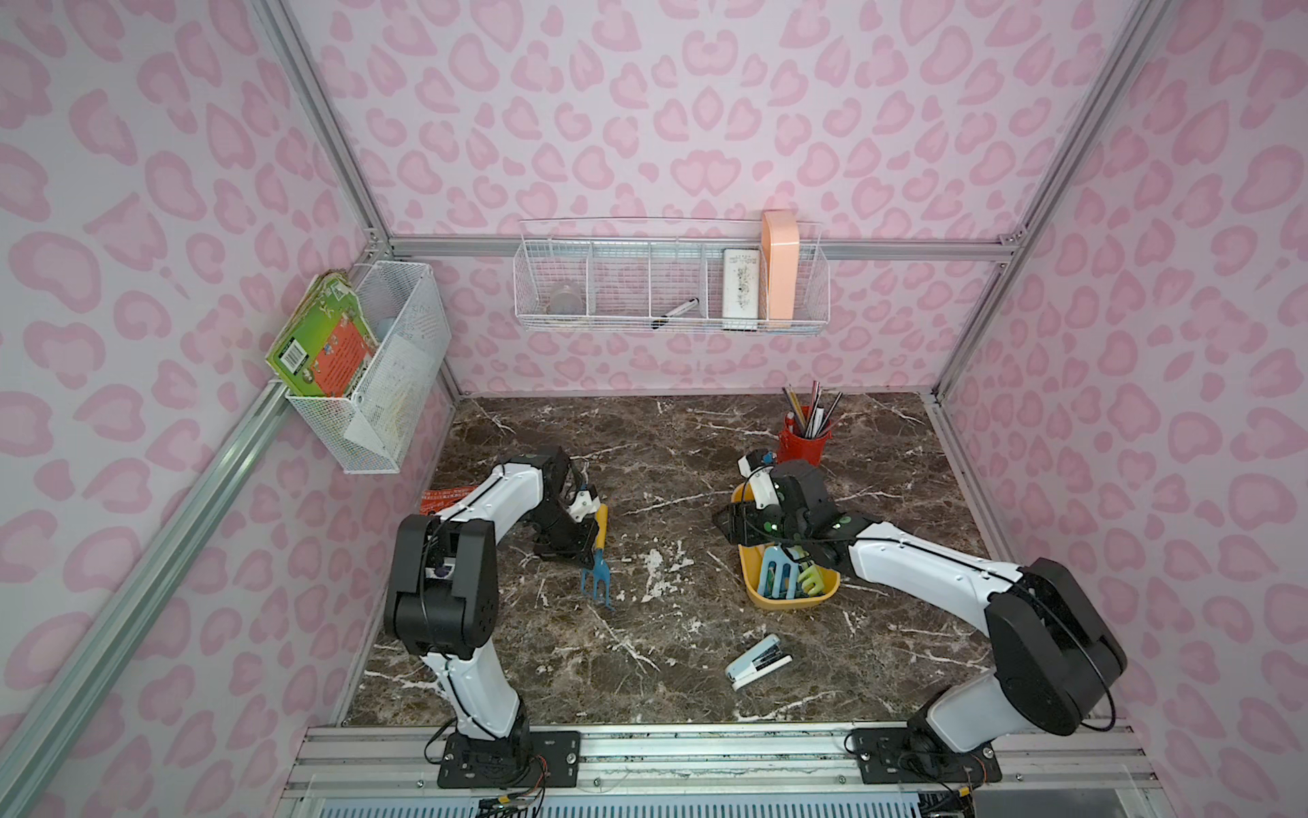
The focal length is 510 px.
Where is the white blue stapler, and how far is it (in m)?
(759, 662), 0.819 m
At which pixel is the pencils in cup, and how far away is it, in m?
(813, 420), 1.047 m
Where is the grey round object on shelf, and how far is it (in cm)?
(565, 303), 98.1 cm
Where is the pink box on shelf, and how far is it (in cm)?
(781, 230), 83.1 cm
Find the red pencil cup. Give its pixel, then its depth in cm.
(814, 448), 105.0 cm
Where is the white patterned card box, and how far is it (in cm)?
(740, 267), 93.2 cm
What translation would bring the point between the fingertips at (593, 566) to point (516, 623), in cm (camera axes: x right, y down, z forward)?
-13.0, 9.4, -2.3
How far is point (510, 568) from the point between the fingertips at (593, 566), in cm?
16.7
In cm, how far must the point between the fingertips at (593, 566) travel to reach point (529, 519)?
18.8
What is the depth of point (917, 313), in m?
1.115
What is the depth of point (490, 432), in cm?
116.9
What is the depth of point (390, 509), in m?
1.021
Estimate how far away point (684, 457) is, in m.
1.117
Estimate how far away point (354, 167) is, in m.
0.847
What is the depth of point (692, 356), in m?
1.196
